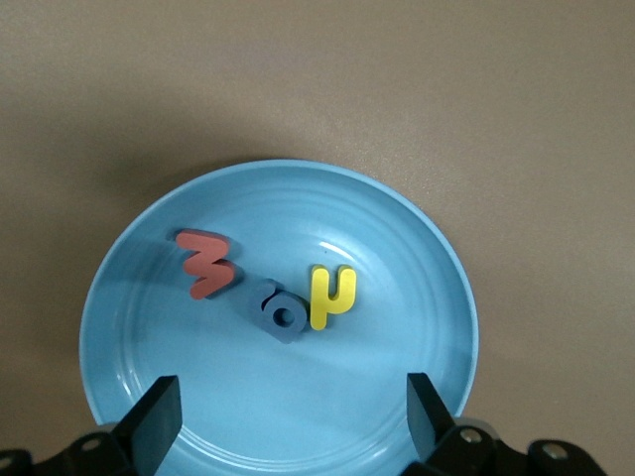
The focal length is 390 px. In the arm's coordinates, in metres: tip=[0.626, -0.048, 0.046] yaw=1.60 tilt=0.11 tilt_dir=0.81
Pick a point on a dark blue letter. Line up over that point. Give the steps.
Dark blue letter: pixel (278, 313)
Where the gripper would land: (292, 338)
Offset right in the picture ≈ -0.008 m
Offset up in the picture ≈ 0.013 m
Picture right, in the arm's axes = (cos(yaw), sin(yaw)) = (cos(1.60), sin(1.60)) = (-0.029, 1.000)
Picture up, in the arm's axes = (-sin(yaw), cos(yaw)) = (-1.000, -0.029)
Move = offset right × picture right + offset up × picture up = -0.008 × (-0.029, 1.000) + 0.013 × (-1.000, -0.029) = (-0.013, -0.008) m
Target = tip + move = (0.626, -0.048) + (-0.013, -0.008) = (0.613, -0.056) m
Distance to move = √((-0.013)² + (-0.008)²) = 0.015 m
Lined up before moving (within 0.02 m)? 0.015 < 0.02, so yes
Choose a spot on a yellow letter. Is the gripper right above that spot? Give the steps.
Yellow letter: pixel (319, 303)
Where the gripper would land: (292, 338)
Offset right in the picture ≈ 0.014 m
Offset up in the picture ≈ 0.020 m
Picture right, in the arm's axes = (cos(yaw), sin(yaw)) = (cos(1.60), sin(1.60)) = (-0.029, 1.000)
Picture up, in the arm's axes = (-sin(yaw), cos(yaw)) = (-1.000, -0.029)
Move = offset right × picture right + offset up × picture up = 0.014 × (-0.029, 1.000) + 0.020 × (-1.000, -0.029) = (-0.020, 0.013) m
Target = tip + move = (0.626, -0.048) + (-0.020, 0.013) = (0.606, -0.035) m
Distance to move = √((-0.020)² + 0.013²) = 0.024 m
Lined up (within 0.02 m)? 0.024 ≥ 0.02, so no
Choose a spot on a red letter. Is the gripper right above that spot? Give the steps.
Red letter: pixel (204, 264)
Where the gripper would land: (292, 338)
Offset right in the picture ≈ -0.043 m
Offset up in the picture ≈ 0.042 m
Picture right, in the arm's axes = (cos(yaw), sin(yaw)) = (cos(1.60), sin(1.60)) = (-0.029, 1.000)
Picture up, in the arm's axes = (-sin(yaw), cos(yaw)) = (-1.000, -0.029)
Move = offset right × picture right + offset up × picture up = -0.043 × (-0.029, 1.000) + 0.042 × (-1.000, -0.029) = (-0.041, -0.044) m
Target = tip + move = (0.626, -0.048) + (-0.041, -0.044) = (0.585, -0.092) m
Distance to move = √((-0.041)² + (-0.044)²) = 0.060 m
Lined up (within 0.02 m)? 0.060 ≥ 0.02, so no
